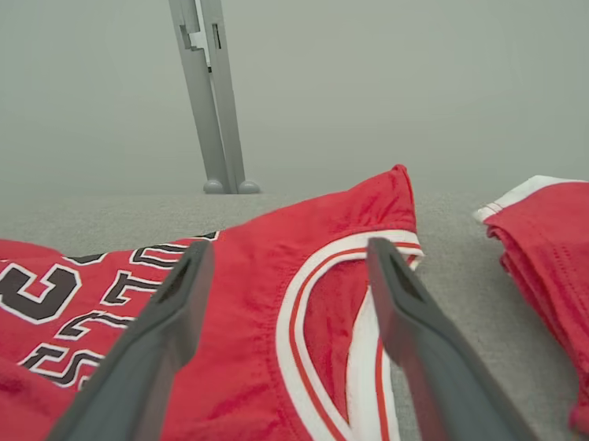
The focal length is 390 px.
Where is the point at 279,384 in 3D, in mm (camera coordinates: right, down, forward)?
(-8, 80, 189)

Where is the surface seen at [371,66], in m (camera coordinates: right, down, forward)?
(0.113, -0.227, 0.579)

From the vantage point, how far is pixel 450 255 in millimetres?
289

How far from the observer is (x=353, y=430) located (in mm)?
177

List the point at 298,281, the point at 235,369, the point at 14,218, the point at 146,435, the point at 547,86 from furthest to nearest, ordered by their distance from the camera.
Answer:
the point at 547,86 → the point at 14,218 → the point at 298,281 → the point at 235,369 → the point at 146,435

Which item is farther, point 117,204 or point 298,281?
point 117,204

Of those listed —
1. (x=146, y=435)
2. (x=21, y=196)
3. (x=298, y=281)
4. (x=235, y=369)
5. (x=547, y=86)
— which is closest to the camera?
(x=146, y=435)

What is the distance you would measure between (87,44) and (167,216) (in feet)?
1.426

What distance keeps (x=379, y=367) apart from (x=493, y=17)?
1.728 ft

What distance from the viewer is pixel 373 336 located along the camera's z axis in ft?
0.718

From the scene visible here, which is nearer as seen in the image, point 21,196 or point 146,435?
point 146,435

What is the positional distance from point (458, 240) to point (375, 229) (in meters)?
0.086

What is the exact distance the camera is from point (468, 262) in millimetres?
279

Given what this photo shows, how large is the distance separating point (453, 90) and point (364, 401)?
0.525 meters

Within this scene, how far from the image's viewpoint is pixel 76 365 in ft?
0.662

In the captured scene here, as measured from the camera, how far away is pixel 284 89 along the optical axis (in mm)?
611

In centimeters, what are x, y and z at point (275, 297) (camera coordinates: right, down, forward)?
(-1.1, 4.5, 22.5)

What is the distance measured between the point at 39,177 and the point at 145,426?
2.796 ft

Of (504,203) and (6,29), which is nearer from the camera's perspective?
(504,203)

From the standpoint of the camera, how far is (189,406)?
18.2 centimetres

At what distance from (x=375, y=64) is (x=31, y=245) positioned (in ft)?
1.637

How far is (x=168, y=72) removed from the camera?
0.625 m

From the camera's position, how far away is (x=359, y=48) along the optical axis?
0.567m
